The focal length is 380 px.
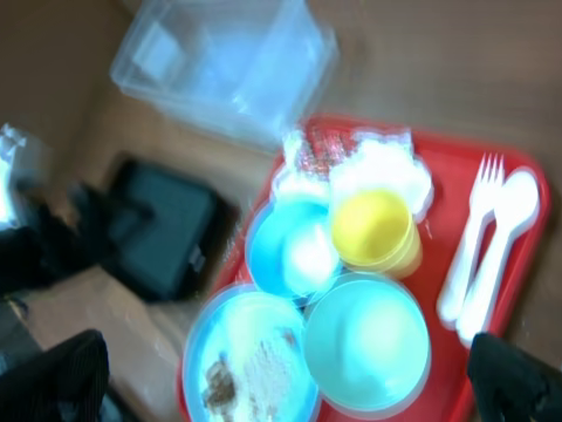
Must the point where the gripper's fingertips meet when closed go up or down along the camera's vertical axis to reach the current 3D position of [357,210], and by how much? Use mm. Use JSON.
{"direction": "up", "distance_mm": 35}

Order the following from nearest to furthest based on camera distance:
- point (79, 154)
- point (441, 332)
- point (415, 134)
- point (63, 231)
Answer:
point (63, 231)
point (441, 332)
point (415, 134)
point (79, 154)

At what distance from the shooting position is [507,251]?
13.00 inches

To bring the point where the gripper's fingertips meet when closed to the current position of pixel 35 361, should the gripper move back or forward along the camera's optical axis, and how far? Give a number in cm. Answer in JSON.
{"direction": "back", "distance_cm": 2.1}

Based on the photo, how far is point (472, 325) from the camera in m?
0.327

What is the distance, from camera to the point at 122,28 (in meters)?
0.857

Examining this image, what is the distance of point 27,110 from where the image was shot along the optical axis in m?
0.765

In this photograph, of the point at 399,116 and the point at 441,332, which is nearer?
the point at 441,332

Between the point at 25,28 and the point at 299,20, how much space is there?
0.584 meters

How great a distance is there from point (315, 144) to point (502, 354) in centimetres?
40.6

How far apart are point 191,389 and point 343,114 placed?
388mm

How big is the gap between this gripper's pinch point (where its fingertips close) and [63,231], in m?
0.257

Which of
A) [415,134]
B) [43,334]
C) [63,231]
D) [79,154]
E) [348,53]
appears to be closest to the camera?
[63,231]

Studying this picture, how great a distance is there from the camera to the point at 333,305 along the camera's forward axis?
386 mm

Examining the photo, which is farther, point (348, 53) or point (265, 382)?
point (348, 53)

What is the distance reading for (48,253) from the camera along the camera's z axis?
28.2 centimetres

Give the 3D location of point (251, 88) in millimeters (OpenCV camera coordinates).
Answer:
(-35, -146, 453)

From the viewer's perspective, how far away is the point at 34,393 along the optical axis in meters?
0.069

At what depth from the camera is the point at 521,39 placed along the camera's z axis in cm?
39.1

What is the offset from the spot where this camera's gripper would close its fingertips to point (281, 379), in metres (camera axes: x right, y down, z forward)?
(-0.001, 0.146, 0.312)

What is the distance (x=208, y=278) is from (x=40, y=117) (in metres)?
0.557

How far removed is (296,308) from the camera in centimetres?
42.3

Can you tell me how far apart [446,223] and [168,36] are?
562 mm

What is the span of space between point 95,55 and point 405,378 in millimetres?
866

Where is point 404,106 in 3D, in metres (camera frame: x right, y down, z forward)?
(0.144, -0.122, 0.440)

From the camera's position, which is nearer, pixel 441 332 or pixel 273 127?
pixel 441 332

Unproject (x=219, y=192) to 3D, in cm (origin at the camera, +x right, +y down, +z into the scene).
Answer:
(-9.0, -2.6, 55.8)
